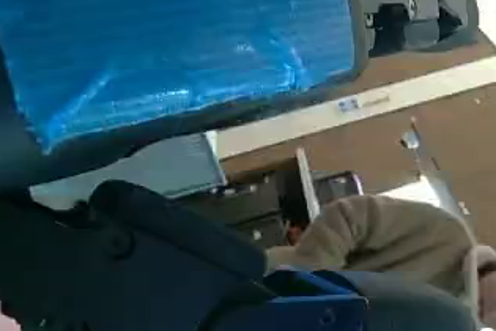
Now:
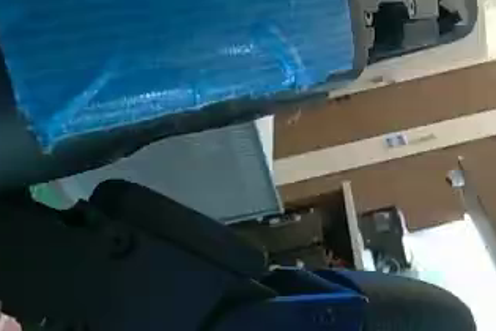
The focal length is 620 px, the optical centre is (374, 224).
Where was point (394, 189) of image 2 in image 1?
[349, 154]
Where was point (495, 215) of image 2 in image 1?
[450, 175]
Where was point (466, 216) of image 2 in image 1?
[423, 178]
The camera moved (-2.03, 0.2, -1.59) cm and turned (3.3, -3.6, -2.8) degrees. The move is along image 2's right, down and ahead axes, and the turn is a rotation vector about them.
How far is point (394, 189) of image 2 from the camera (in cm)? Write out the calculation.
Match in image 1: (349, 154)
Lens distortion: small
Corrected for the turn = (349, 154) rotated by (-3.3, 3.6, 2.8) degrees = (391, 190)
Parallax in x = 391 - 394 = -3 px, too small to triangulate
Depth by eye: about 373.7 cm
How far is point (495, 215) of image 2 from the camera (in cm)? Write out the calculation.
Match in image 1: (450, 175)
Lens distortion: small
Corrected for the turn = (450, 175) rotated by (-3.3, 3.6, 2.8) degrees = (491, 215)
Parallax in x = 491 - 495 = -4 px, too small to triangulate
Depth by eye: about 328.5 cm
